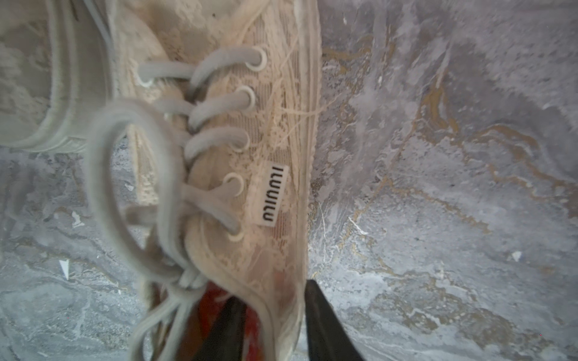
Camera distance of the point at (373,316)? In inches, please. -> 6.0 inches
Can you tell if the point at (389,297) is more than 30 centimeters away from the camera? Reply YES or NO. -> NO
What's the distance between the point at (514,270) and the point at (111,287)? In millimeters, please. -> 310 millimeters
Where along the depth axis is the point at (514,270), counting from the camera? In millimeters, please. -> 134 millimeters
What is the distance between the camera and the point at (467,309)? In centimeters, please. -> 14.3 centimeters
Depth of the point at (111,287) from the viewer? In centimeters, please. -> 17.9 centimeters
